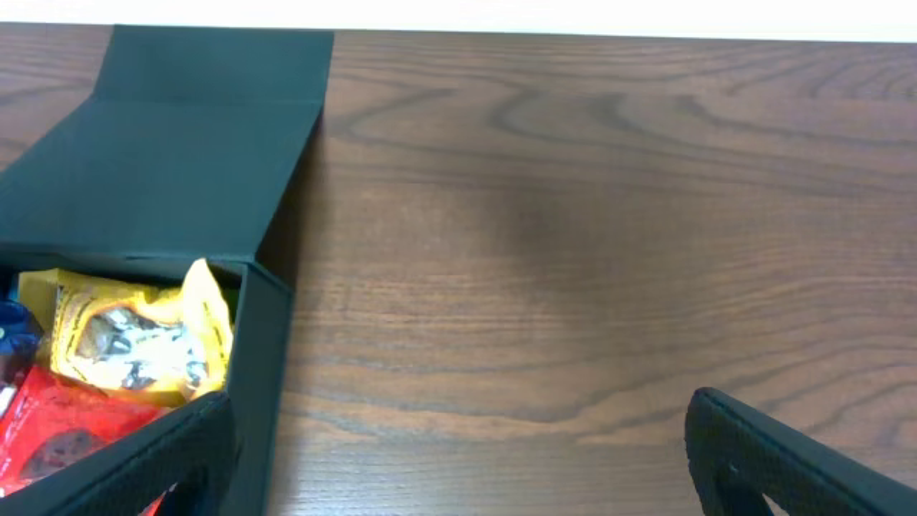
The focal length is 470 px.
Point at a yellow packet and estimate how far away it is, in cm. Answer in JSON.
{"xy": [141, 337], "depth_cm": 28.1}
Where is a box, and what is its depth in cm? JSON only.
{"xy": [141, 192], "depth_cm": 30.9}
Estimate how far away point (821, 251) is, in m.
0.37
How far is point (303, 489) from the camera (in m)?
0.31
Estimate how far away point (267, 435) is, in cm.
31.0
